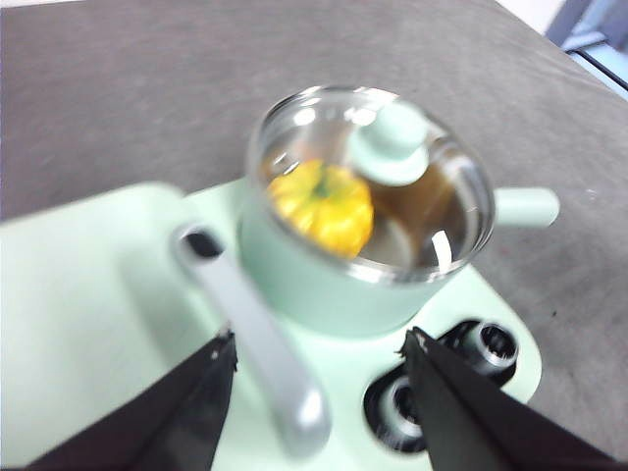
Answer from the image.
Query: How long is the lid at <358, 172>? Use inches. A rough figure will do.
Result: Maybe 6 inches.
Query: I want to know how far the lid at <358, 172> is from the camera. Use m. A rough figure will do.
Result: Somewhere near 0.26 metres.
